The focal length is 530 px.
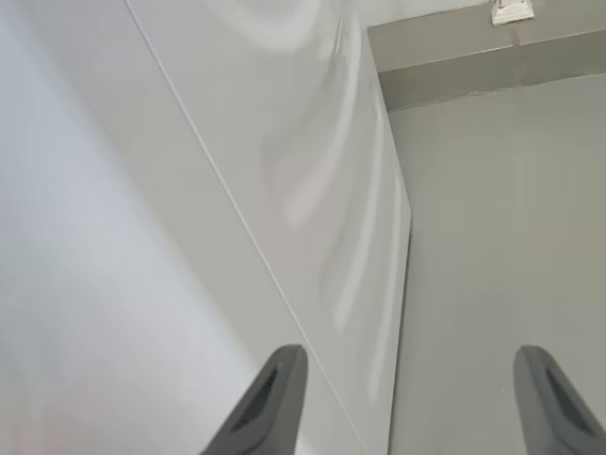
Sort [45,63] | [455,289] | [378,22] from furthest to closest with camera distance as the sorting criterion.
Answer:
1. [378,22]
2. [455,289]
3. [45,63]

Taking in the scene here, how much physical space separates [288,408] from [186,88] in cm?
16.1

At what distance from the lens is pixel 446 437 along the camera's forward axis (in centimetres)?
42.1

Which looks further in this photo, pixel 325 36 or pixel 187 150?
pixel 325 36

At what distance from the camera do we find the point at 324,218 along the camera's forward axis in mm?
344

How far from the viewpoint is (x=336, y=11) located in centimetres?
44.4

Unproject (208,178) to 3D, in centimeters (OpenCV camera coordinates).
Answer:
(-3.7, -1.9, 22.4)

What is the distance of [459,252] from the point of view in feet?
1.930

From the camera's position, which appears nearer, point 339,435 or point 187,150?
point 187,150

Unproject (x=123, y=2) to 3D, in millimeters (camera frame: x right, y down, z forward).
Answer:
(-58, -74, 191)

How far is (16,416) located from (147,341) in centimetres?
13.3

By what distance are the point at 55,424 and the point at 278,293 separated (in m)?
0.157

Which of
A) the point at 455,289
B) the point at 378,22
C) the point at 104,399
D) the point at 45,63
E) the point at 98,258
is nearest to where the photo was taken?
the point at 45,63

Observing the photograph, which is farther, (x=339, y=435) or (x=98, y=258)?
(x=339, y=435)

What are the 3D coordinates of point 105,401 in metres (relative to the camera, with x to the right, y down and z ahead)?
(-0.101, 0.091, 0.285)

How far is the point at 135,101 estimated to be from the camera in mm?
191

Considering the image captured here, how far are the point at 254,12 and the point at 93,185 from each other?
14.6 centimetres

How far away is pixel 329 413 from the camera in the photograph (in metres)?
0.312

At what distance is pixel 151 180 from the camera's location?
0.632 feet

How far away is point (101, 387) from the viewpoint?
27.7 cm

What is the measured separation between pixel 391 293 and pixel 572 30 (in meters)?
0.572

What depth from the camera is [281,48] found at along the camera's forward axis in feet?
1.042

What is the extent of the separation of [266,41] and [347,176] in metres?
0.138
